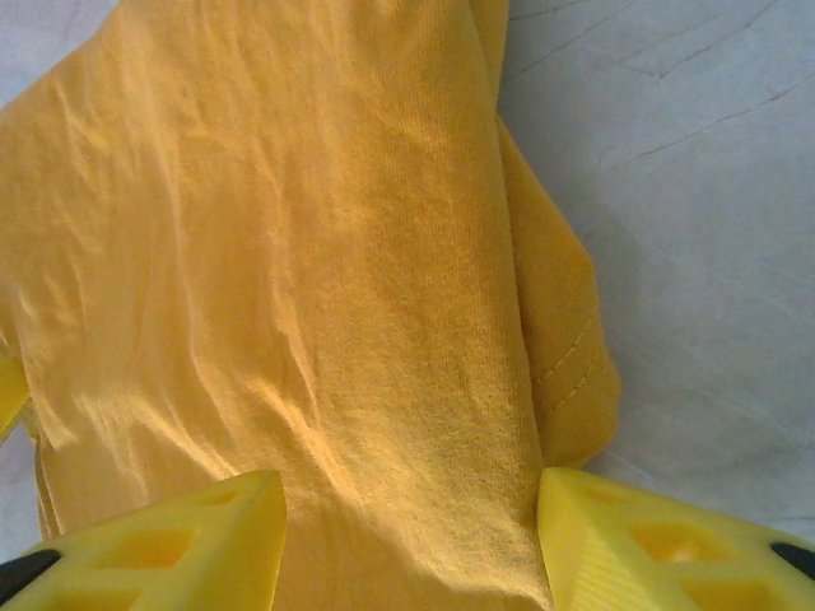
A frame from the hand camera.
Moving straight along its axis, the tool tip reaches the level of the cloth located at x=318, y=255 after 4 cm.
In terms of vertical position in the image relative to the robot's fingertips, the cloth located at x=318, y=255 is further up.
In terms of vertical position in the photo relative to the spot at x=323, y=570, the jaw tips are further up.
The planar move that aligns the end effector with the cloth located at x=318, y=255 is 2 cm left and 3 cm up.
